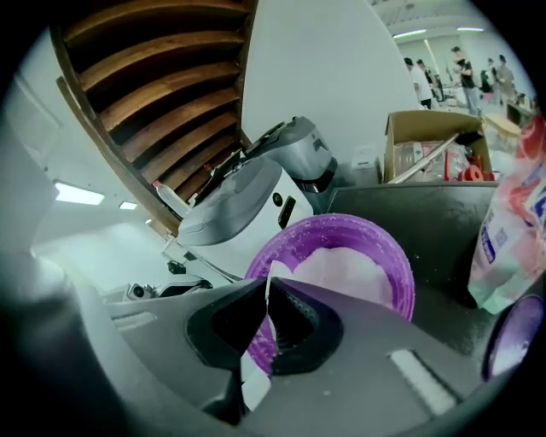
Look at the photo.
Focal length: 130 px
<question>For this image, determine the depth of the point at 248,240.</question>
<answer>Roughly 37.5 cm.</answer>
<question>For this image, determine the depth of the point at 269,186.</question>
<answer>Roughly 43.9 cm.</answer>
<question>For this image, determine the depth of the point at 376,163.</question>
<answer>Roughly 63.6 cm.</answer>
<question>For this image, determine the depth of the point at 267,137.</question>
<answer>Roughly 79.1 cm.</answer>
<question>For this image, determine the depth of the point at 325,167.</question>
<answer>Roughly 88.7 cm.</answer>
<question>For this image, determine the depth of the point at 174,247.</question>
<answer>Roughly 339.0 cm.</answer>
